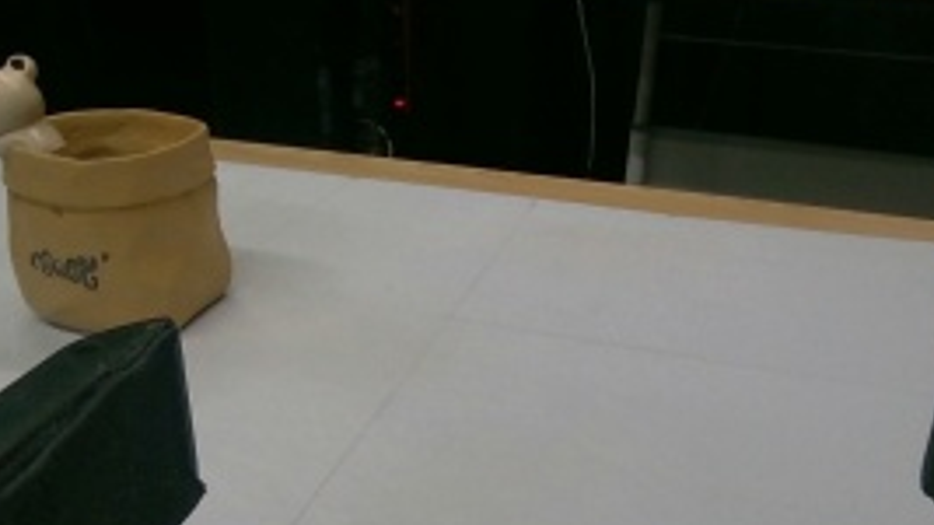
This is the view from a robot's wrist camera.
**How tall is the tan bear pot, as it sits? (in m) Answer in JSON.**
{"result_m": 0.075}

